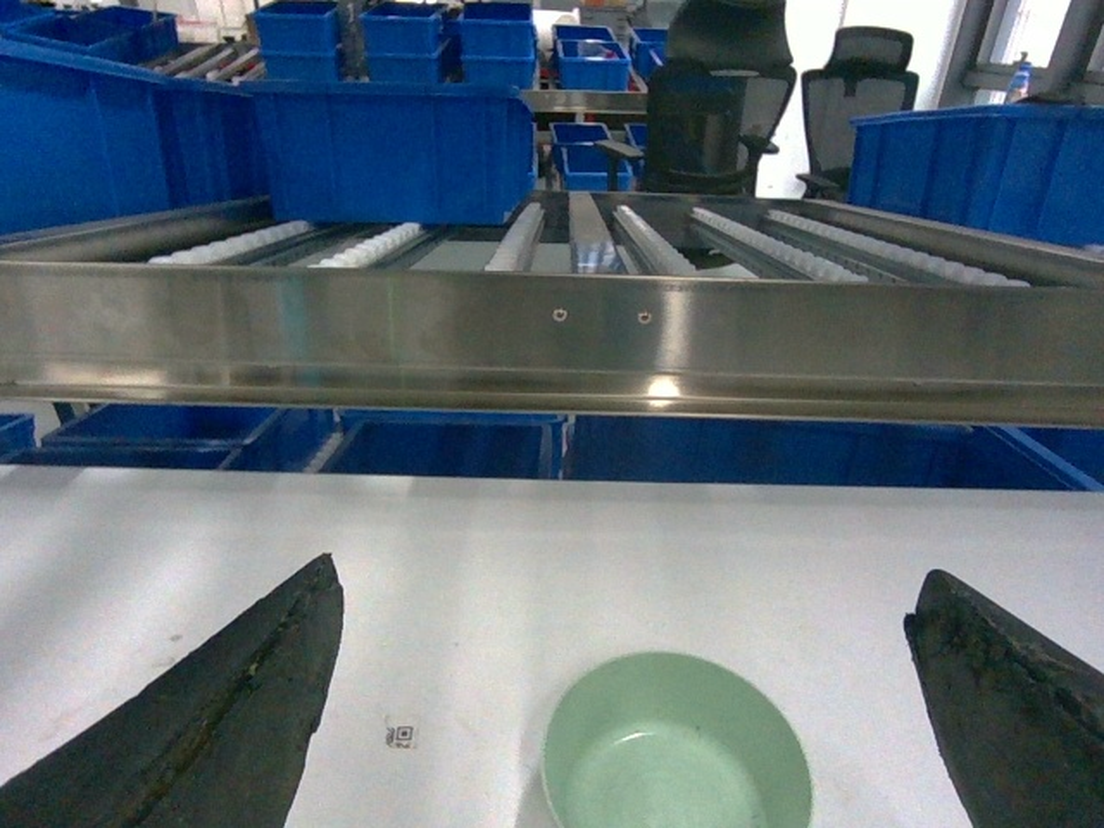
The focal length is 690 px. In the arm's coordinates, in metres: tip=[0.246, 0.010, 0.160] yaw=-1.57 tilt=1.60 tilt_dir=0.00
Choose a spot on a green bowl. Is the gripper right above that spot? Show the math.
Green bowl: at (677, 759)
Going straight down, the gripper lands: below the picture
Error right in the picture ≈ 0.050 m
Error up in the picture ≈ 0.152 m
Picture right, in the arm's axes = (cos(yaw), sin(yaw)) = (cos(-1.57), sin(-1.57)) = (0.001, -1.000)
Picture up, in the arm's axes = (-sin(yaw), cos(yaw)) = (1.000, 0.001)
Move = error right * picture right + error up * picture up = 0.050 * (0.001, -1.000) + 0.152 * (1.000, 0.001) = (0.152, -0.050) m
Target = tip + move = (0.246, 0.010) + (0.152, -0.050) = (0.398, -0.040) m
Distance to move = sqrt(0.152^2 + (-0.050)^2) = 0.160 m
Lined up (within 0.02 m)? 0.160 >= 0.02, so no
